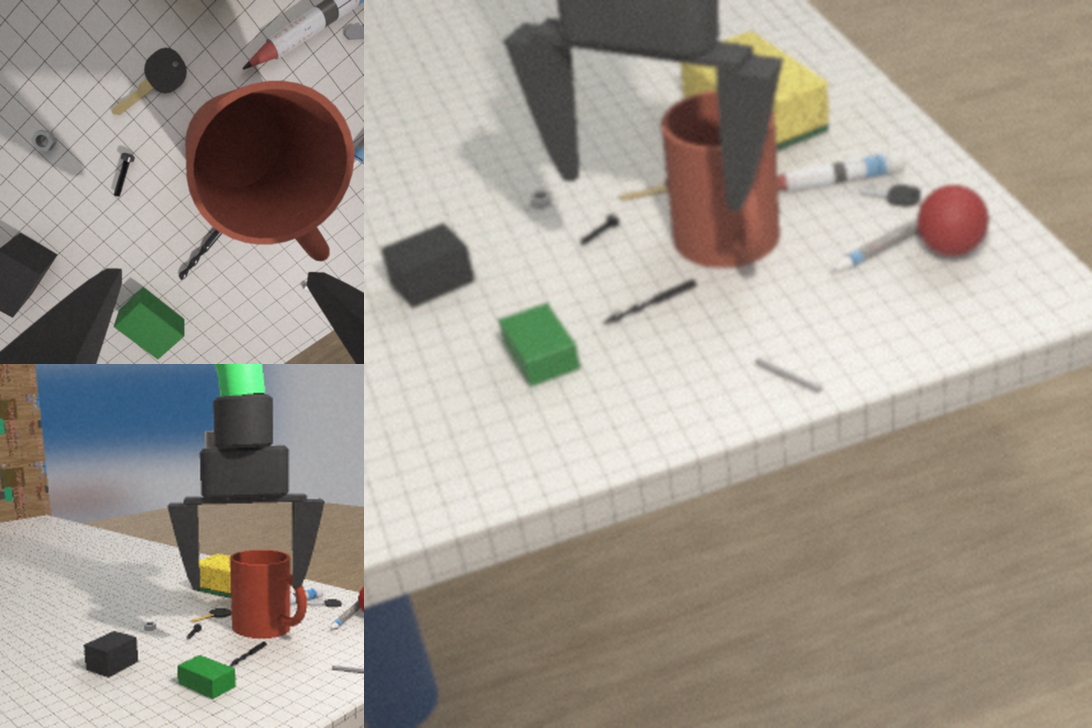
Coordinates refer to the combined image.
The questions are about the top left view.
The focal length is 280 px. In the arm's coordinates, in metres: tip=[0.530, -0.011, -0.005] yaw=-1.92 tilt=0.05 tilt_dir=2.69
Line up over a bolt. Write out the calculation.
Bolt: pixel (123, 172)
Spot straight below the gripper: (205, 224)
Error right in the image ≈ -0.058 m
Error up in the image ≈ 0.040 m
Image right, in the arm's axes = (cos(yaw), sin(yaw)) = (cos(-1.92), sin(-1.92)) = (-0.342, -0.940)
Image up, in the arm's axes = (-sin(yaw), cos(yaw)) = (0.940, -0.342)
Move = error right × image right + error up × image up = -0.058 × (-0.342, -0.940) + 0.040 × (0.940, -0.342) = (0.057, 0.041) m
Goal = tip + move = (0.530, -0.011) + (0.057, 0.041) = (0.587, 0.030) m
Distance to move = √(0.057² + 0.041²) = 0.070 m
Lined up before the move (within 0.02 m)? 0.070 ≥ 0.02, so no
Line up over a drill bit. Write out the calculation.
Drill bit: pixel (202, 252)
Spot straight below the gripper: (205, 224)
Error right in the image ≈ -0.002 m
Error up in the image ≈ -0.021 m
Image right, in the arm's axes = (cos(yaw), sin(yaw)) = (cos(-1.92), sin(-1.92)) = (-0.342, -0.940)
Image up, in the arm's axes = (-sin(yaw), cos(yaw)) = (0.940, -0.342)
Move = error right × image right + error up × image up = -0.002 × (-0.342, -0.940) + (-0.021) × (0.940, -0.342) = (-0.019, 0.009) m
Goal = tip + move = (0.530, -0.011) + (-0.019, 0.009) = (0.511, -0.002) m
Distance to move = √((-0.019)² + 0.009²) = 0.021 m
Lined up before the move (within 0.02 m)? 0.021 ≥ 0.02, so no
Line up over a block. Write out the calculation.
Block: pixel (150, 323)
Spot straight below the gripper: (205, 224)
Error right in the image ≈ -0.039 m
Error up in the image ≈ -0.072 m
Image right, in the arm's axes = (cos(yaw), sin(yaw)) = (cos(-1.92), sin(-1.92)) = (-0.342, -0.940)
Image up, in the arm's axes = (-sin(yaw), cos(yaw)) = (0.940, -0.342)
Move = error right × image right + error up × image up = -0.039 × (-0.342, -0.940) + (-0.072) × (0.940, -0.342) = (-0.054, 0.061) m
Goal = tip + move = (0.530, -0.011) + (-0.054, 0.061) = (0.476, 0.050) m
Distance to move = √((-0.054)² + 0.061²) = 0.081 m
Lined up before the move (within 0.02 m)? 0.081 ≥ 0.02, so no
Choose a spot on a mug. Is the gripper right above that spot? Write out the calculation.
Mug: pixel (270, 163)
Spot straight below the gripper: (205, 224)
Error right in the image ≈ 0.042 m
Error up in the image ≈ 0.047 m
Image right, in the arm's axes = (cos(yaw), sin(yaw)) = (cos(-1.92), sin(-1.92)) = (-0.342, -0.940)
Image up, in the arm's axes = (-sin(yaw), cos(yaw)) = (0.940, -0.342)
Move = error right × image right + error up × image up = 0.042 × (-0.342, -0.940) + 0.047 × (0.940, -0.342) = (0.030, -0.056) m
Goal = tip + move = (0.530, -0.011) + (0.030, -0.056) = (0.560, -0.067) m
Distance to move = √(0.030² + (-0.056)²) = 0.064 m
Lined up (within 0.02 m)? 0.064 ≥ 0.02, so no
